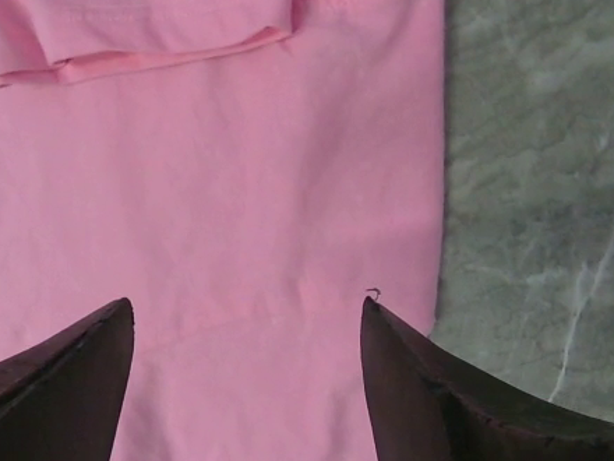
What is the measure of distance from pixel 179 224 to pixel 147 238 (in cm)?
1.9

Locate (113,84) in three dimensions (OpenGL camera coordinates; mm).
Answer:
(-86, 65, -240)

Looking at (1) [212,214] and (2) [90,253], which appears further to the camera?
(2) [90,253]

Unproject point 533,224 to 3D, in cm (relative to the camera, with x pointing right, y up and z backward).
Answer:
(8.0, 0.2, -20.1)

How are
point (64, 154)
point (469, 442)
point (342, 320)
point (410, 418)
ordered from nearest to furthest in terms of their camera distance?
point (469, 442) → point (410, 418) → point (342, 320) → point (64, 154)

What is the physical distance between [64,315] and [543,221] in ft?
0.752

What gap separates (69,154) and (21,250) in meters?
0.064

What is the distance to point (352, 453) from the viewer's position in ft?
0.798

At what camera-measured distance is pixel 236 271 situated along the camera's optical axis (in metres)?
0.242

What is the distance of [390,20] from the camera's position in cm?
19.7

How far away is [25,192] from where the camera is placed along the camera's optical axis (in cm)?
26.6

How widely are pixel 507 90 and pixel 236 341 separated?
0.152 metres

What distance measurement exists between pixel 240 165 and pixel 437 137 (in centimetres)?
8.0

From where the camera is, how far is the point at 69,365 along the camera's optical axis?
0.097m

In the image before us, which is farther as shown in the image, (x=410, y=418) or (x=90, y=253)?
(x=90, y=253)

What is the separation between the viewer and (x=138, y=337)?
0.874ft

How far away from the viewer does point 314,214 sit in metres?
0.224

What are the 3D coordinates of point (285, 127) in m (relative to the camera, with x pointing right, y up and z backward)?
(-0.009, 0.041, -0.220)

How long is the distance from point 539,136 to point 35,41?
209 millimetres

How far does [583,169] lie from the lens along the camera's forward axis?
193 mm

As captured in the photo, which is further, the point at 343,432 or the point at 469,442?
the point at 343,432

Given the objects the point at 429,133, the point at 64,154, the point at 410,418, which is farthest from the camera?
the point at 64,154

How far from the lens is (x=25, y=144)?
25.8cm
